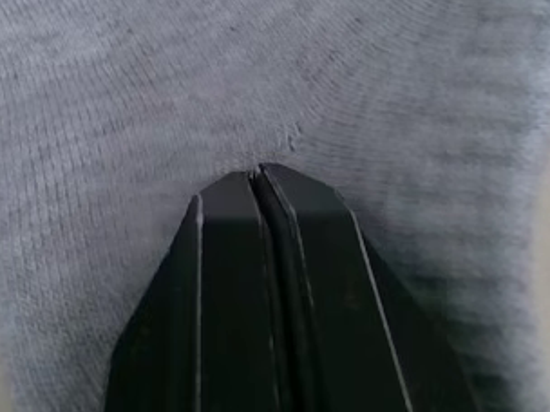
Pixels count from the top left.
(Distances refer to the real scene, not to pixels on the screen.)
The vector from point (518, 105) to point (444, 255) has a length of 2.0 centimetres.
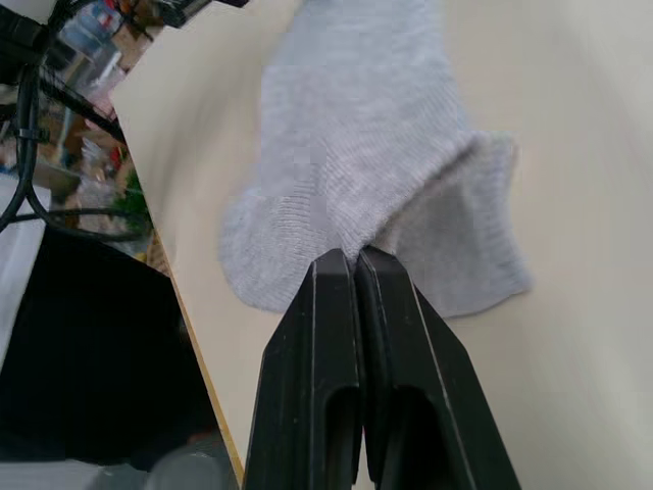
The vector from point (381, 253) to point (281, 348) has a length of 2.9 centimetres.
